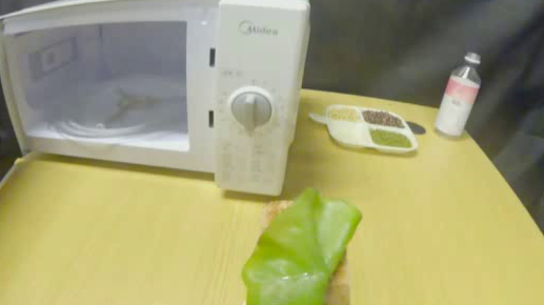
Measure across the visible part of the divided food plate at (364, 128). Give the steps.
True size ≈ 18.7 cm
Opposite edges: (314, 120), (415, 135)
Size in pixels = √((415 − 314)² + (135 − 120)²) = 102 px
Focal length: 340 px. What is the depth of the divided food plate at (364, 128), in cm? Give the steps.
Depth = focal length × true size / size in pixels = 340 × 18.7 / 102 = 62.3 cm
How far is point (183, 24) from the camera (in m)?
0.30
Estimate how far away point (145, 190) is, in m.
0.39
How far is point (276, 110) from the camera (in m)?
0.33
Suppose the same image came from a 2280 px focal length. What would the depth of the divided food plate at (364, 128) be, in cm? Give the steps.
Depth = focal length × true size / size in pixels = 2280 × 18.7 / 102 = 418.0 cm
